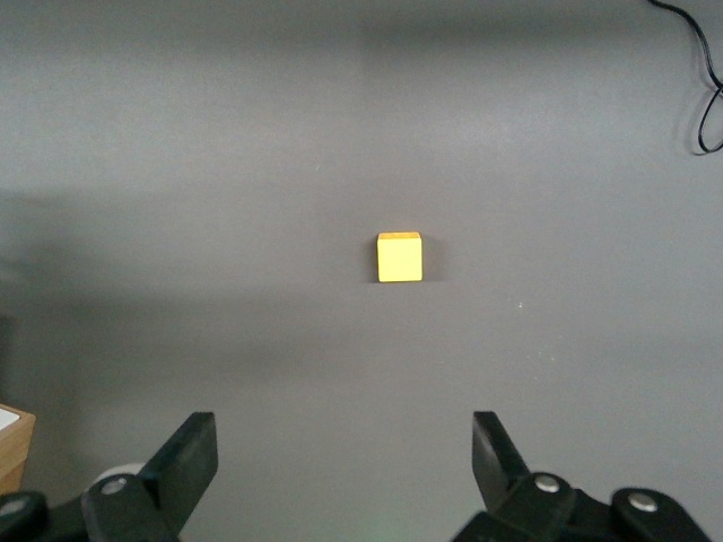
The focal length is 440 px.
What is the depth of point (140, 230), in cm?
56.5
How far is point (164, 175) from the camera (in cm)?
54.8
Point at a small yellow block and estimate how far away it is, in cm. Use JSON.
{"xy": [398, 247], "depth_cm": 49.9}
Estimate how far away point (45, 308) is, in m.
0.597
